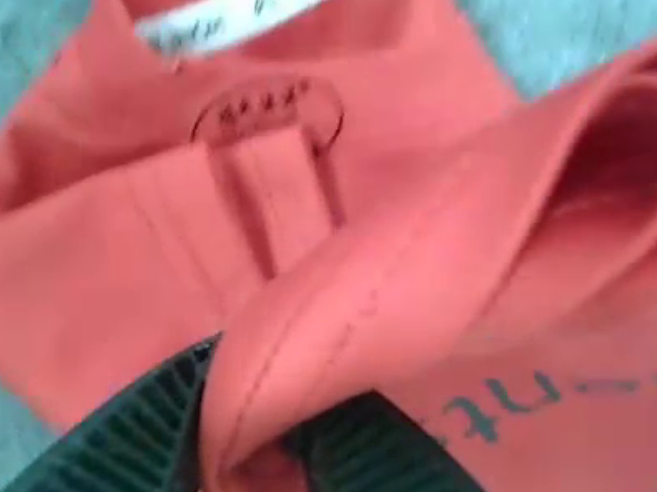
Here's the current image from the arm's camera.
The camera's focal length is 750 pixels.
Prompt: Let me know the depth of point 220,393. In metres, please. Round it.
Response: ~0.11 metres.

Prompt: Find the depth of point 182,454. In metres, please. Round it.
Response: ~0.10 metres.

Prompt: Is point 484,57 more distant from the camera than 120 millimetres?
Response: Yes.

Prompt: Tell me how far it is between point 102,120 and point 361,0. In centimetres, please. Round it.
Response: ~7 centimetres.

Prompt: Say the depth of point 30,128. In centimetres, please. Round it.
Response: ~17 centimetres.

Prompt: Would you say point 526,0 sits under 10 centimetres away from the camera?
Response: No.

